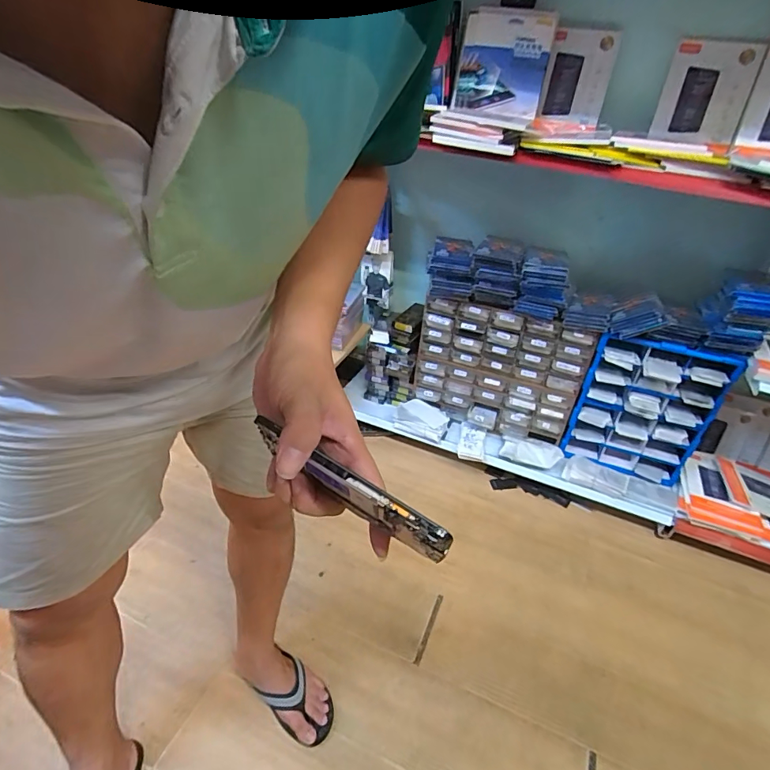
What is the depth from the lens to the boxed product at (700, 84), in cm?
114.7
